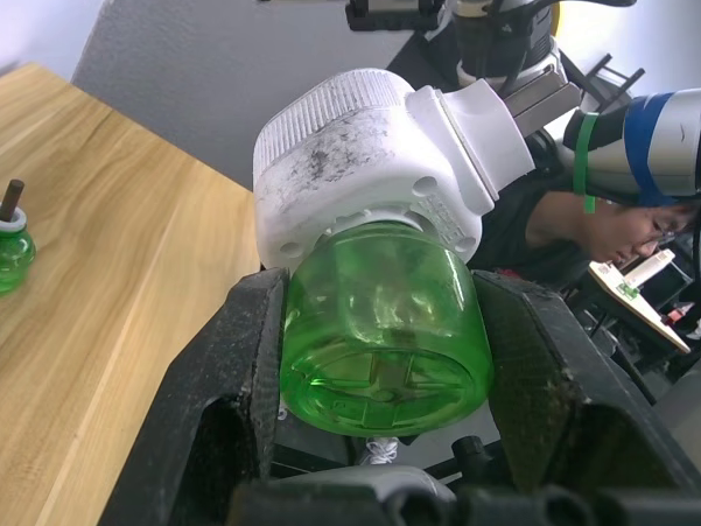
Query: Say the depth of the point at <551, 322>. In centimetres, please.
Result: 7.3cm.
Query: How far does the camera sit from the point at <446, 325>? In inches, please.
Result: Approximately 3.2in.
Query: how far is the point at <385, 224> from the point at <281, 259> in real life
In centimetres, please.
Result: That's roughly 2.7cm.
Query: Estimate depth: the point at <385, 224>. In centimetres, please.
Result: Roughly 9.5cm from the viewpoint.
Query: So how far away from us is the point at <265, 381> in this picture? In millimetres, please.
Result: Close to 70mm.
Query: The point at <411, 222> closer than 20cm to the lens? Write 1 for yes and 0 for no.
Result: 1
